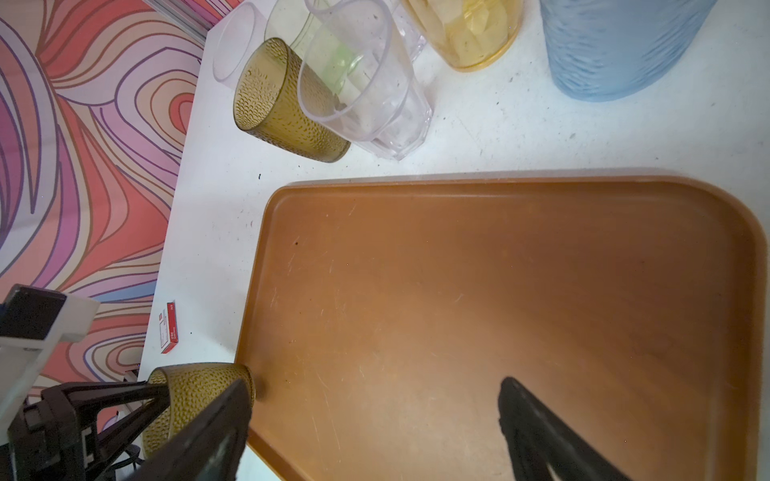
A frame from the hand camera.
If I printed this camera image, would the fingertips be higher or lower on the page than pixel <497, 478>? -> higher
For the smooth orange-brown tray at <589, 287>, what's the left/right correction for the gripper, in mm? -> right by 130 millimeters
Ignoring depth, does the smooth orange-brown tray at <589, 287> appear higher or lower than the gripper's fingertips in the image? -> higher
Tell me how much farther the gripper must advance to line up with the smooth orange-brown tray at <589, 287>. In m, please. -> 0.065 meters
